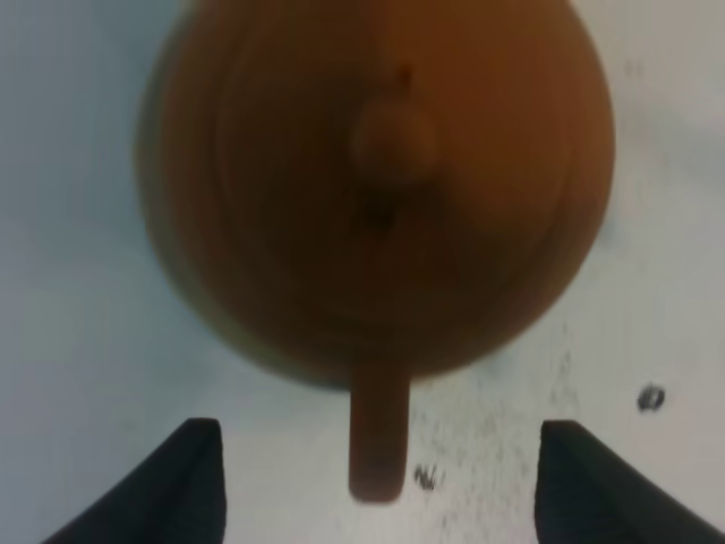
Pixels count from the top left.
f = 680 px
how far the brown teapot at (374, 183) from gripper fingers
Use centimetres. Answer: about 4.7 cm
